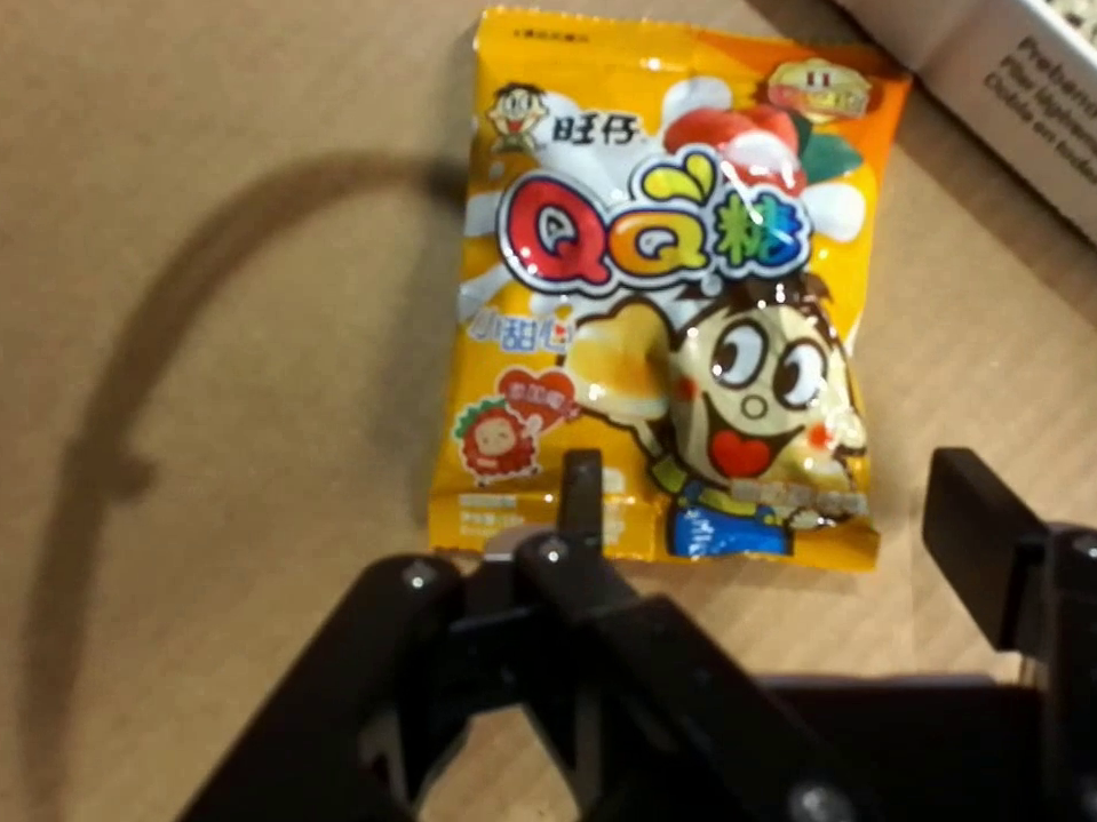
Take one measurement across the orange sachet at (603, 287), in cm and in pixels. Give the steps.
Actual size ≈ 7.8 cm
Endpoints: (461, 278), (862, 305)
Apparent size = √((862 - 461)² + (305 - 278)²) = 402 px
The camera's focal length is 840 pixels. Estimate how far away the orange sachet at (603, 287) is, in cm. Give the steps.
Depth = focal length · actual size / apparent size = 840 · 7.8 / 402 = 16.3 cm
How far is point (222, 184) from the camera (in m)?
0.178
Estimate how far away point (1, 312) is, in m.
0.177
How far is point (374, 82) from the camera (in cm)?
17.8
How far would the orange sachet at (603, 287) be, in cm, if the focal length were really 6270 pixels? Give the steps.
Depth = focal length · actual size / apparent size = 6270 · 7.8 / 402 = 121.7 cm
